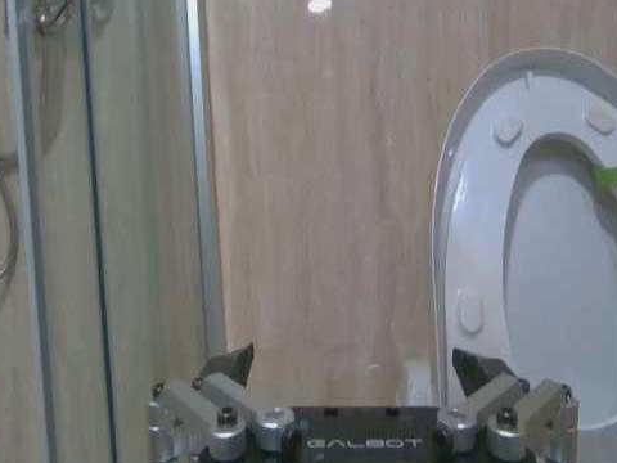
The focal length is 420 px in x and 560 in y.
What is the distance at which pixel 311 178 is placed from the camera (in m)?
0.882

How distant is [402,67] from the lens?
2.805ft

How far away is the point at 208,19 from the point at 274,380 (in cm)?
59.1

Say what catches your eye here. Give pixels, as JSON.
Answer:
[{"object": "lid", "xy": [572, 261]}]

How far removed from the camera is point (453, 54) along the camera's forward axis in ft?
2.773

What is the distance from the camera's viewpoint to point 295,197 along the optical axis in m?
0.886

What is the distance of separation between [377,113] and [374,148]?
5.4 cm

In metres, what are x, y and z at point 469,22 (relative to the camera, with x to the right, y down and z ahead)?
(0.333, -0.324, 0.839)

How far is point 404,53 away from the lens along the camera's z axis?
853 millimetres

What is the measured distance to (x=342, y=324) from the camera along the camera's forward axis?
89.7 cm

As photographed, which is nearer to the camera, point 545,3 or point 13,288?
point 545,3

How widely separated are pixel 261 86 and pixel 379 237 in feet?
1.122

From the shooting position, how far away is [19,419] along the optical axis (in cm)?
96.9

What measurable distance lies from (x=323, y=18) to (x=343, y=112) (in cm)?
15.1

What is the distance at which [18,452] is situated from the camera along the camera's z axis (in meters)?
0.971

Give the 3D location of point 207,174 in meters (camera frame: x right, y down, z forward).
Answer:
(-0.204, -0.087, 0.867)
